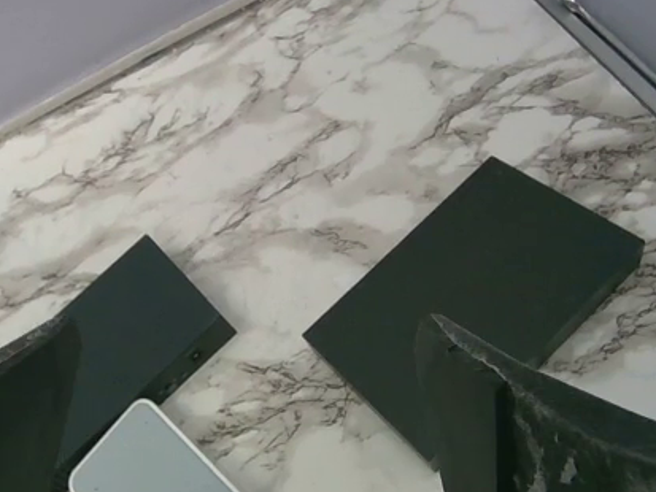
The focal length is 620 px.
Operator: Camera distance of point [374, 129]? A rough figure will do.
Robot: 460mm.
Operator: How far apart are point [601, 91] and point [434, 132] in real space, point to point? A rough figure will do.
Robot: 108mm.
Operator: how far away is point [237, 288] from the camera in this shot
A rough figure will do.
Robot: 418mm.
